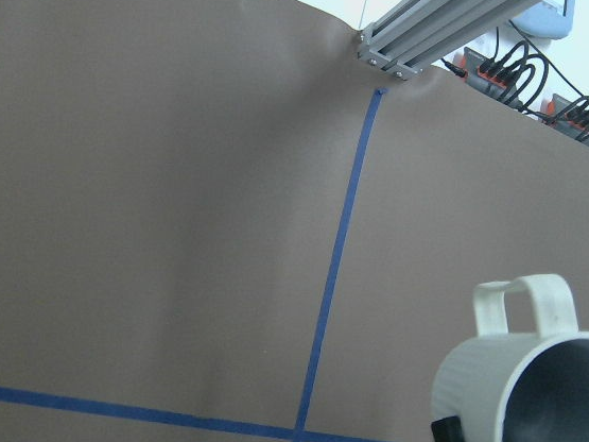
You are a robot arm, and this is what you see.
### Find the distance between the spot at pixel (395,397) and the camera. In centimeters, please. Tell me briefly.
I'd estimate 50.2 cm.

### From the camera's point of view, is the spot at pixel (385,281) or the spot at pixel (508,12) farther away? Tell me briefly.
The spot at pixel (385,281) is deeper.

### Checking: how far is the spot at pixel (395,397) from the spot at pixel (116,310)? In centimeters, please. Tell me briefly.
Roughly 28.7 cm.

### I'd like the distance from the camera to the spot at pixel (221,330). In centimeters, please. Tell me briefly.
Somewhere near 44.0 cm.

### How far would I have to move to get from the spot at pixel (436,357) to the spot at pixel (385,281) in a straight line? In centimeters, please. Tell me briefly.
I get 10.4 cm.

